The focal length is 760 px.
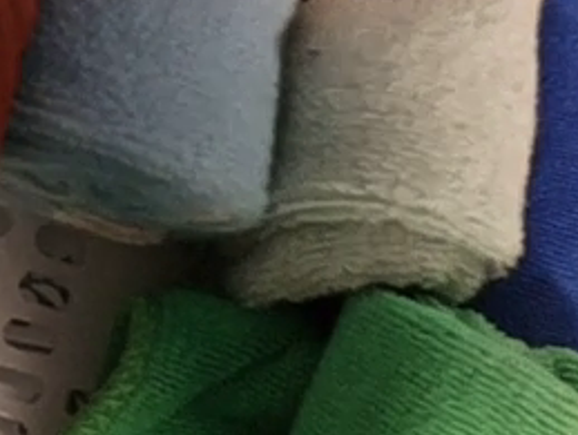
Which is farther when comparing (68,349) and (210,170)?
(68,349)

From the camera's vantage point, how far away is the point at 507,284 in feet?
0.470

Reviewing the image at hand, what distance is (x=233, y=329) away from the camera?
135 mm

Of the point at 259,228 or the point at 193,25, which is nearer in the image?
the point at 193,25

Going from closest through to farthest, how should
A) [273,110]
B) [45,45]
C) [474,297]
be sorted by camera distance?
[45,45] < [273,110] < [474,297]

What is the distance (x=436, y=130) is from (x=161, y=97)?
0.047 metres

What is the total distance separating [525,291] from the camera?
0.144m

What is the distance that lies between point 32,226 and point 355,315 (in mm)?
66

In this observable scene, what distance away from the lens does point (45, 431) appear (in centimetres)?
14.1

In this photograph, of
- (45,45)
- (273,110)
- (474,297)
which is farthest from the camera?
(474,297)

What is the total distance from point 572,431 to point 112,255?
9.5 centimetres

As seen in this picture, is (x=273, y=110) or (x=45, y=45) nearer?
(x=45, y=45)

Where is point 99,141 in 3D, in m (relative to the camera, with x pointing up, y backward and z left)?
(0.010, -0.098, 0.025)

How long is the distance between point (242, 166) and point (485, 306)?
0.194 ft

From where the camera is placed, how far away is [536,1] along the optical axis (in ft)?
0.474

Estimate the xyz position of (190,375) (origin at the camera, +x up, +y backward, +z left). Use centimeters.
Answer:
(-2.8, -13.1, 1.7)

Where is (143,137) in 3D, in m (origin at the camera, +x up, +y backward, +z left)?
(0.011, -0.101, 0.020)

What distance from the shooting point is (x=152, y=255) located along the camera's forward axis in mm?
159

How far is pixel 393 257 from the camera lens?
122 millimetres

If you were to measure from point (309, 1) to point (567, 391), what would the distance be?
0.080 m

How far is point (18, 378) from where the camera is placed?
0.459 feet

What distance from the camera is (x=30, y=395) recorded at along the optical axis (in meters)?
0.141

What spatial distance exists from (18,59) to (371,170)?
2.27 inches
